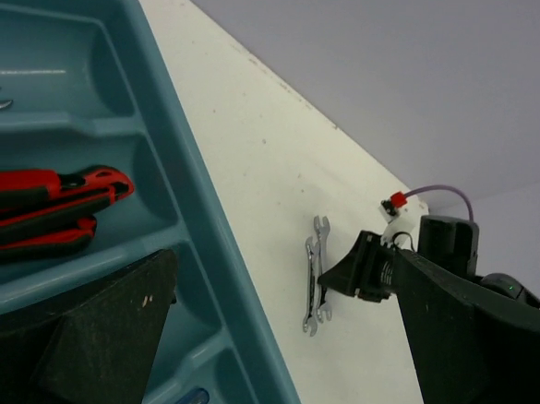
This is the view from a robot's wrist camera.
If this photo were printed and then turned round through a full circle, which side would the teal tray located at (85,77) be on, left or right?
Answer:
left
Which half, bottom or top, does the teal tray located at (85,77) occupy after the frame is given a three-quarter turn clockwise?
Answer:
bottom
